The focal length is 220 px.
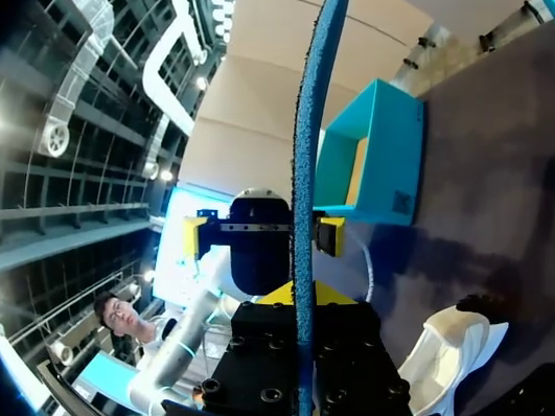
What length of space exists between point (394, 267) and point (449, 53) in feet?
6.121

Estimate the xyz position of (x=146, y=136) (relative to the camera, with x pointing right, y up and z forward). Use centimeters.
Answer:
(-372.4, 192.2, 515.8)

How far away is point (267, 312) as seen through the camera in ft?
0.269

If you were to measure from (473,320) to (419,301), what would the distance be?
0.595ft

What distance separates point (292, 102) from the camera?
6.581ft

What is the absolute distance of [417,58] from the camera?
4.858 ft

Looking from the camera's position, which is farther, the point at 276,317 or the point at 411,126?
the point at 411,126

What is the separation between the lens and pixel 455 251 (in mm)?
260

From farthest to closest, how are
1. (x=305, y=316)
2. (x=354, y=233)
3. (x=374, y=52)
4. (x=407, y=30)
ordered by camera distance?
1. (x=374, y=52)
2. (x=407, y=30)
3. (x=354, y=233)
4. (x=305, y=316)

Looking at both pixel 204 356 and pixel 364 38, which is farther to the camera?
pixel 364 38

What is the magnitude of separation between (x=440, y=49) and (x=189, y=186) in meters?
2.667

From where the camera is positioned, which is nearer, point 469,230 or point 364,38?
point 469,230

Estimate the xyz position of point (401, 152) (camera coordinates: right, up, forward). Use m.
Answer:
(0.248, 0.113, 0.383)

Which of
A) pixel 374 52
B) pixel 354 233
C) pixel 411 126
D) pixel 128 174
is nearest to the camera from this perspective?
pixel 411 126

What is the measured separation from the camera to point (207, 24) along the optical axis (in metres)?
4.129

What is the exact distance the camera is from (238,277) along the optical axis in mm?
244

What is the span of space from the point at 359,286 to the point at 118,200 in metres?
6.586

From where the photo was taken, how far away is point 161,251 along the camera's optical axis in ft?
5.762

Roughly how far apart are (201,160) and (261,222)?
1.976m

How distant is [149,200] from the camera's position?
611.8cm

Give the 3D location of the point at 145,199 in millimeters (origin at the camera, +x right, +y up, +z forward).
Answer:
(-4196, 239, 6086)

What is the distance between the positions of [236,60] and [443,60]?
199.3 centimetres

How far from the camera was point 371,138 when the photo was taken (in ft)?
1.227
